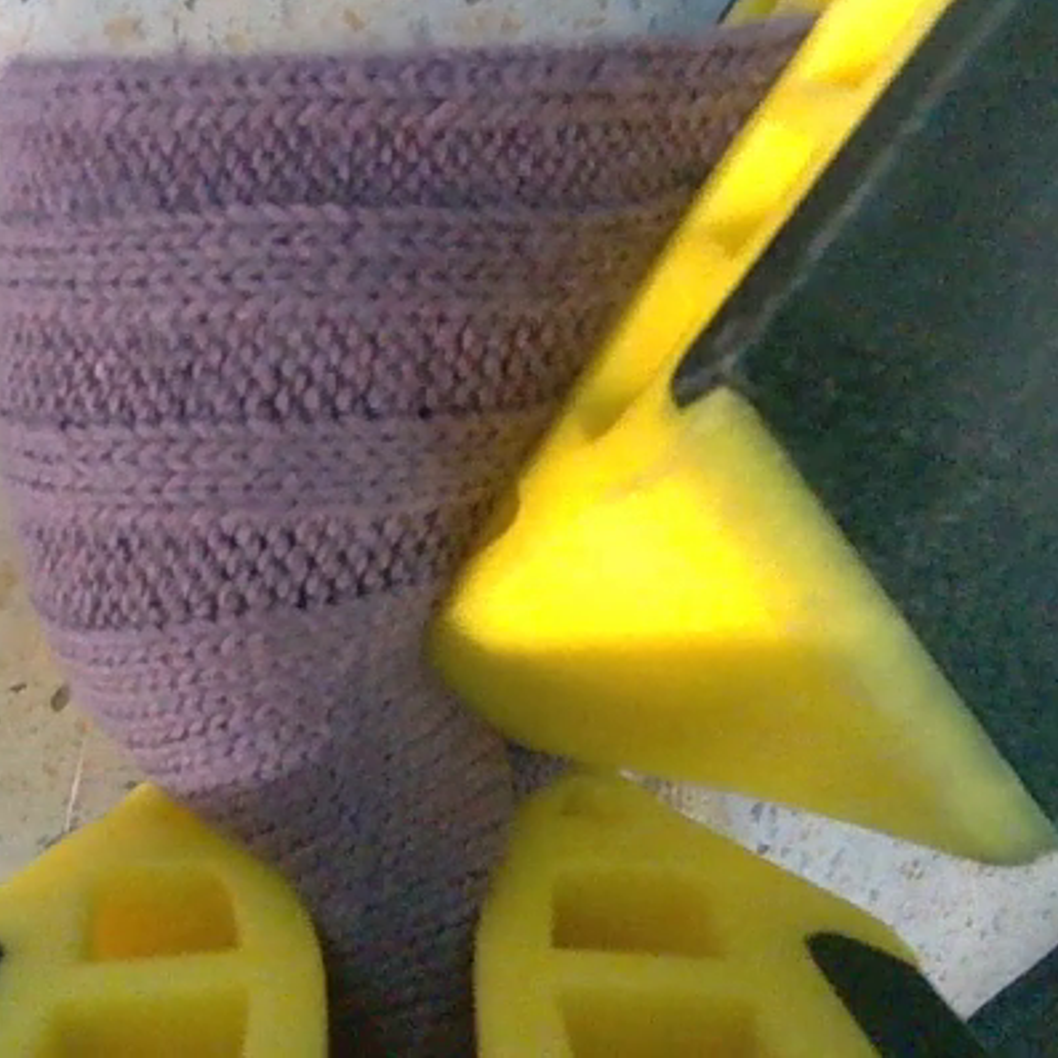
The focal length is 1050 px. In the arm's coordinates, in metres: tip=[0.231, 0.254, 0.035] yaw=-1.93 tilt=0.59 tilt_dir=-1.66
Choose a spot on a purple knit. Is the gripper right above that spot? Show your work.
Purple knit: at (294, 297)
Where the gripper would land: (266, 682)
Offset right in the picture ≈ -0.012 m, ignoring height (the point only appears right of the landing spot because of the viewpoint)
Offset up in the picture ≈ 0.050 m
Picture right, in the arm's axes = (cos(yaw), sin(yaw)) = (cos(-1.93), sin(-1.93)) = (-0.352, -0.936)
Picture up, in the arm's axes = (-sin(yaw), cos(yaw)) = (0.936, -0.352)
Move = offset right × picture right + offset up × picture up = -0.012 × (-0.352, -0.936) + 0.050 × (0.936, -0.352) = (0.051, -0.006) m
Goal = tip + move = (0.231, 0.254) + (0.051, -0.006) = (0.282, 0.248) m
Length of the move = √(0.051² + (-0.006)²) = 0.051 m
Lined up (within 0.02 m)? 0.051 ≥ 0.02, so no
